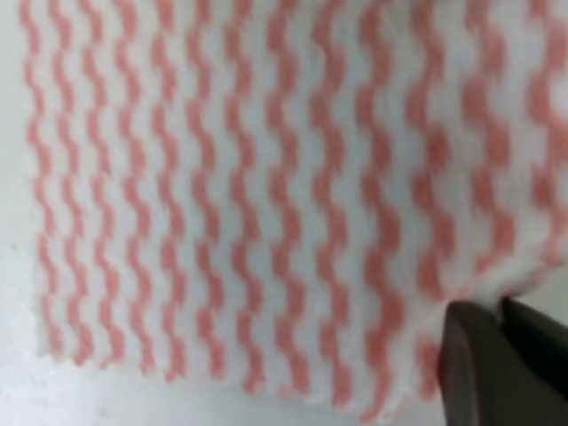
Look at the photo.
The surface at column 196, row 388 appears at a camera distance of 19.2cm.
The surface at column 122, row 413 has a depth from the camera of 21.0cm.
The depth of the surface at column 143, row 406 is 20.5cm.
Going straight from the surface at column 154, row 387 to the surface at column 111, row 383 covers 2.1cm.
From the lens, the surface at column 132, row 385 is about 20.6cm away.
Taking depth into account, the surface at column 143, row 406 and the surface at column 232, row 411 are 4.0cm apart.
The range from the camera to the surface at column 111, row 383 is 21.1cm.
